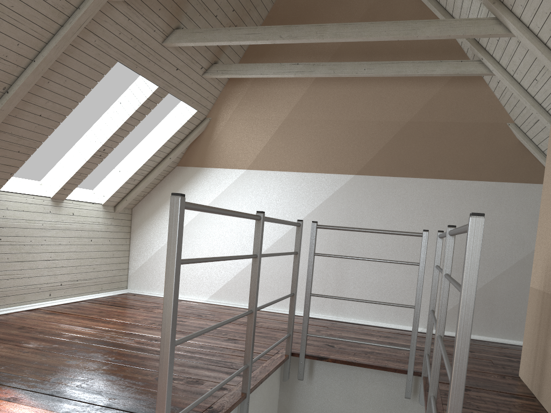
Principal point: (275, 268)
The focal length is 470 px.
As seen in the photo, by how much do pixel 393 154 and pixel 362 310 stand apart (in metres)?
1.36

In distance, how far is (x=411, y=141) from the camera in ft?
12.5

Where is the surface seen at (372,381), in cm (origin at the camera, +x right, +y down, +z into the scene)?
(65, 76, 316)

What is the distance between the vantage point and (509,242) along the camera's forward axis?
3819 millimetres

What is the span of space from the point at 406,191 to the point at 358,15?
4.67ft

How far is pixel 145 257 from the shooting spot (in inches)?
187

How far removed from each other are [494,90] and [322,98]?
126 centimetres

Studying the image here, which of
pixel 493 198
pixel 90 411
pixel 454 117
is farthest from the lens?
pixel 493 198

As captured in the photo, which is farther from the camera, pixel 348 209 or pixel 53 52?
pixel 348 209

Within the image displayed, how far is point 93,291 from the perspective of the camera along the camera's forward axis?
4.32 meters

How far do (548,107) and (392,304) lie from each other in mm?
1527

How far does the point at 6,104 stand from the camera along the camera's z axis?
8.48ft

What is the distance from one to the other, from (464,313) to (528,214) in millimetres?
3096

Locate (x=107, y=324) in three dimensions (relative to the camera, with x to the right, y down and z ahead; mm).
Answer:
(-1178, 393, 3314)

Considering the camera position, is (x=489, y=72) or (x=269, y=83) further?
(x=269, y=83)

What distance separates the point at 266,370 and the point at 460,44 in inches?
102

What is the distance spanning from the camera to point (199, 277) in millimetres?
4593

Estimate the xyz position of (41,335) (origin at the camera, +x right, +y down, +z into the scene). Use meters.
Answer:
(-1.41, 0.41, 2.84)

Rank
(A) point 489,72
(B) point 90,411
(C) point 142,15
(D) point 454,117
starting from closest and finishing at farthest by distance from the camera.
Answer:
(B) point 90,411, (C) point 142,15, (A) point 489,72, (D) point 454,117

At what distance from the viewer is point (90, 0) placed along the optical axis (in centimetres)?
239

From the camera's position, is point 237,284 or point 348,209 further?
point 237,284

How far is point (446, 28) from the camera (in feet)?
8.39

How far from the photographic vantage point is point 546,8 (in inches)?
84.1
